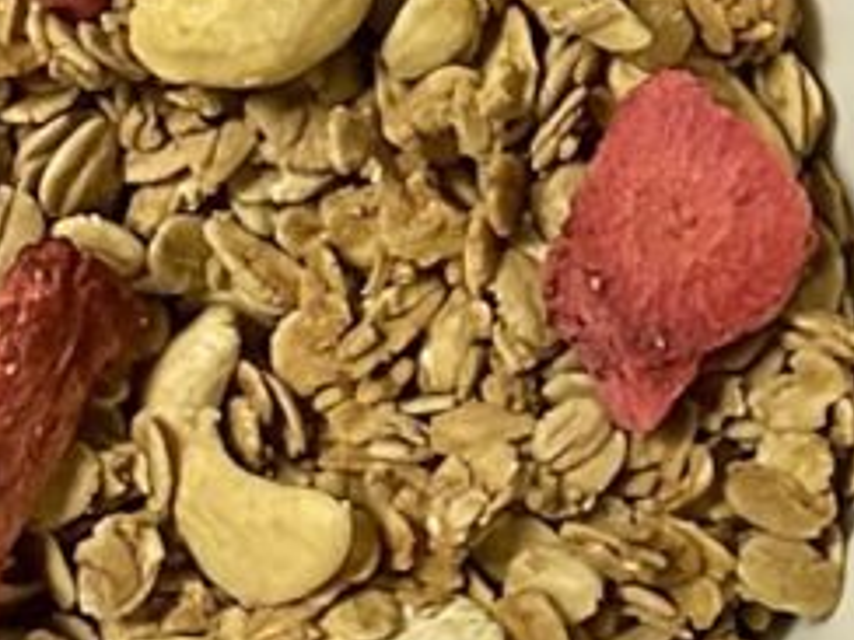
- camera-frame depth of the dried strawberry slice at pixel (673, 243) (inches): 14.1
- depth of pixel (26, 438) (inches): 13.9
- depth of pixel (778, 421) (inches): 14.3
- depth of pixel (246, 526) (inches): 14.0
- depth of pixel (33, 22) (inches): 14.2
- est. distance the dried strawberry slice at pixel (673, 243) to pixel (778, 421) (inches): 0.6
